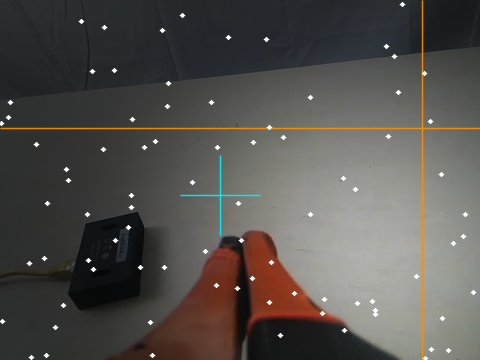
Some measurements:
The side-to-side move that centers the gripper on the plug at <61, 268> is 16.5 centimeters to the left.
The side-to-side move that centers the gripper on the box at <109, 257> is 11.6 centimeters to the left.
